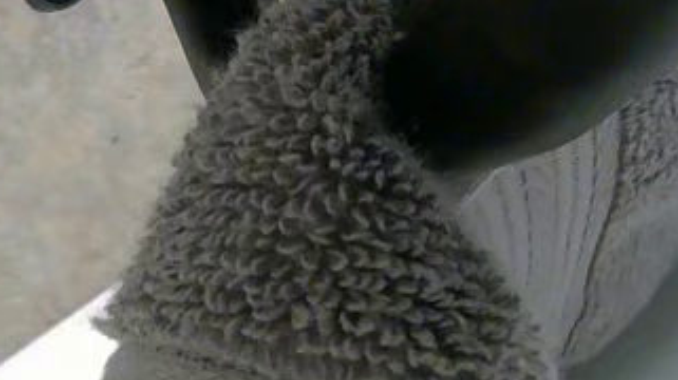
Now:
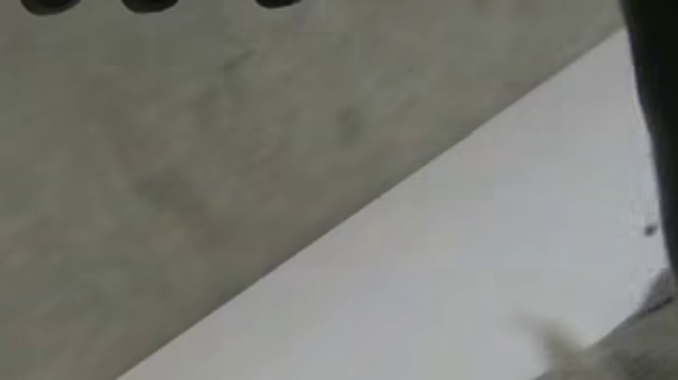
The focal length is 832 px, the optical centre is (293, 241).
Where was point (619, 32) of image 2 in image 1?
out of view
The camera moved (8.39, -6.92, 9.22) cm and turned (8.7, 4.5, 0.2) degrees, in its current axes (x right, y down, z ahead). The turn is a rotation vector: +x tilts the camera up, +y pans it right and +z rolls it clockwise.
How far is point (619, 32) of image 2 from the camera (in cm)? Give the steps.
Match in image 1: out of view, so can't triangulate
Depth: about 89.4 cm
